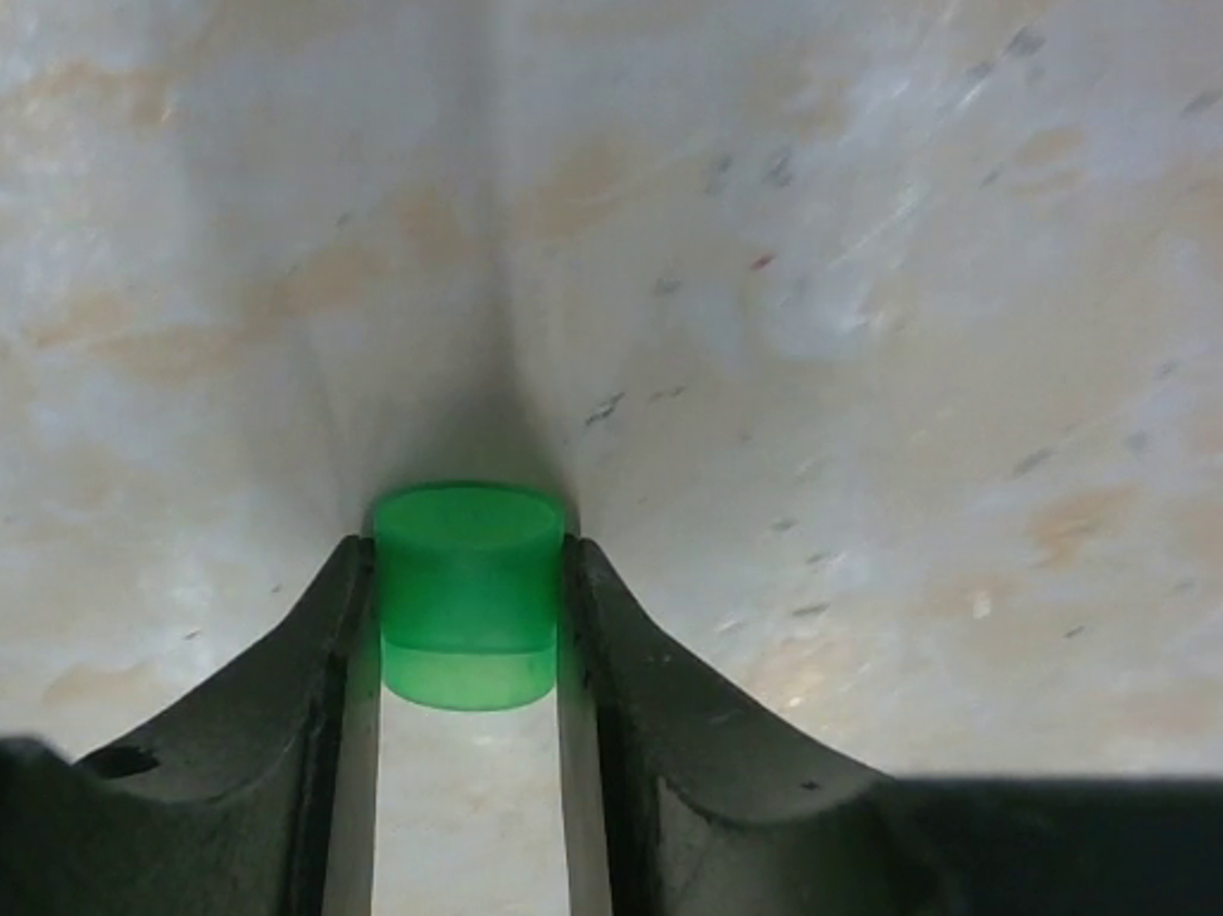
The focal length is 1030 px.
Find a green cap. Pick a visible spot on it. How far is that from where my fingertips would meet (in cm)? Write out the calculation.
Where the fingertips would meet: at (473, 565), depth ≈ 14.9 cm
Green cap: at (467, 536), depth ≈ 13.8 cm
Ahead = object depth − fingertip depth = 13.8 − 14.9 = -1.1 cm
Right of the fingertips ≈ -0.1 cm
Down from the fingertips ≈ -0.5 cm
Straight-line distance = √(ahead² + right² + down²) = √((-1.1)² + (-0.1)² + (-0.5)²) = 1.2 cm
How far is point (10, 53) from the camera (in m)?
0.115
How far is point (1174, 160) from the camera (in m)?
0.117
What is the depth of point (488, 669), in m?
0.145
